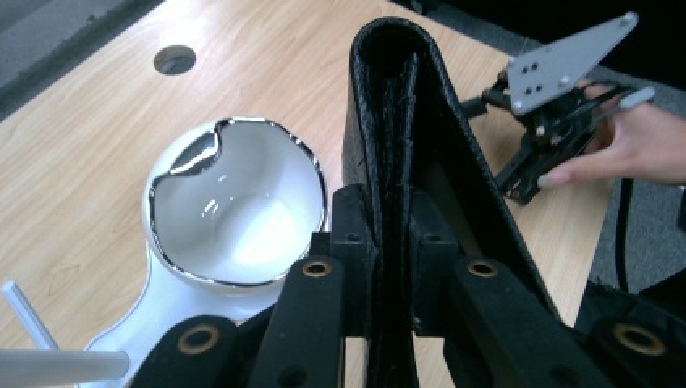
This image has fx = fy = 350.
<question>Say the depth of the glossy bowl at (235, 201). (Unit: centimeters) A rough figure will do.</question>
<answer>33 centimeters.</answer>
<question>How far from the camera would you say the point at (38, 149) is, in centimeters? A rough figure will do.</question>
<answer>36 centimeters.</answer>
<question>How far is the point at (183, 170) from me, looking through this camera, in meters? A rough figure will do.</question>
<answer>0.23 meters.</answer>
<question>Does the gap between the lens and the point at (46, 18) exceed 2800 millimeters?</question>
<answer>No.</answer>
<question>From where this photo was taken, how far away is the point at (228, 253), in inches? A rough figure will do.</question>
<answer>12 inches.</answer>
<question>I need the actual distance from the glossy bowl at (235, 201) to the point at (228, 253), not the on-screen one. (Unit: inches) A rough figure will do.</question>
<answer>2 inches.</answer>
